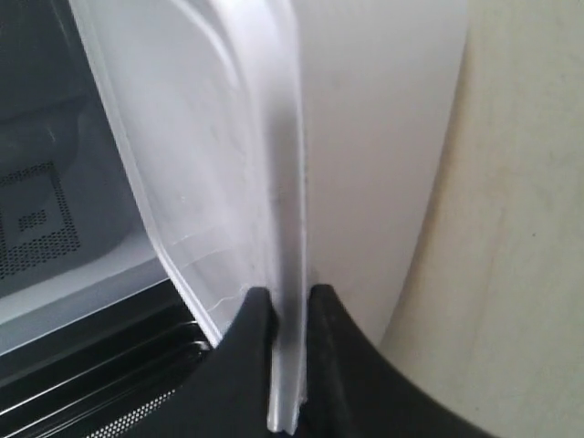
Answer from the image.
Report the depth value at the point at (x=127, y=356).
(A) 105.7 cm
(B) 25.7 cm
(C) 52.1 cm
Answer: B
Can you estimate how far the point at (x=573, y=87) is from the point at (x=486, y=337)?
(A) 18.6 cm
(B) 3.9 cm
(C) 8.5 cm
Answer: C
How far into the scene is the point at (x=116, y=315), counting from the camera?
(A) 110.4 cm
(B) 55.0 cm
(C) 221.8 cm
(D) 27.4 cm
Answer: D
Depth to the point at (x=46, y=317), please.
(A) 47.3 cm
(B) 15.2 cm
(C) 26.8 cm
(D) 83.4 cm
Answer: C
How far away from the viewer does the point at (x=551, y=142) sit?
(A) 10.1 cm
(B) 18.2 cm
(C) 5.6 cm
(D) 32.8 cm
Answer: A
